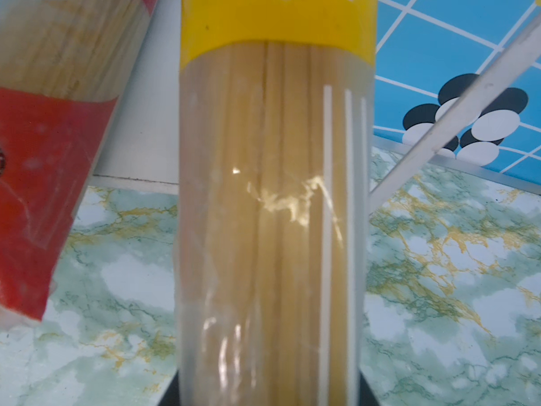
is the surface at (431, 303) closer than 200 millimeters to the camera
No

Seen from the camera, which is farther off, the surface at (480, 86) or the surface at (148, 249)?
The surface at (148, 249)

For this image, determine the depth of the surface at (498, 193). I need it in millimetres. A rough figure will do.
About 440 millimeters

